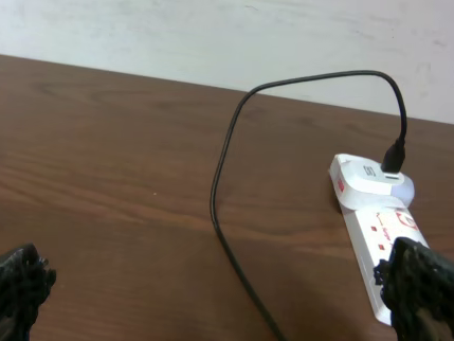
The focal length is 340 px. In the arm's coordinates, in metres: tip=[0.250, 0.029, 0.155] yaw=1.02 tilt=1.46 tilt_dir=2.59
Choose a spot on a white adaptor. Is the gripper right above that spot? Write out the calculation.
White adaptor: pixel (374, 192)
Where the gripper would land: below the picture
Offset right in the picture ≈ 0.171 m
Offset up in the picture ≈ 0.205 m
Picture right, in the arm's axes = (cos(yaw), sin(yaw)) = (cos(1.02), sin(1.02)) = (0.523, 0.852)
Picture up, in the arm's axes = (-sin(yaw), cos(yaw)) = (-0.852, 0.523)
Move = offset right * picture right + offset up * picture up = 0.171 * (0.523, 0.852) + 0.205 * (-0.852, 0.523) = (-0.085, 0.253) m
New position = tip + move = (0.250, 0.029) + (-0.085, 0.253) = (0.165, 0.282) m
Length of the move = sqrt((-0.085)^2 + 0.253^2) = 0.267 m
Lined up (within 0.02 m)? 0.267 >= 0.02, so no
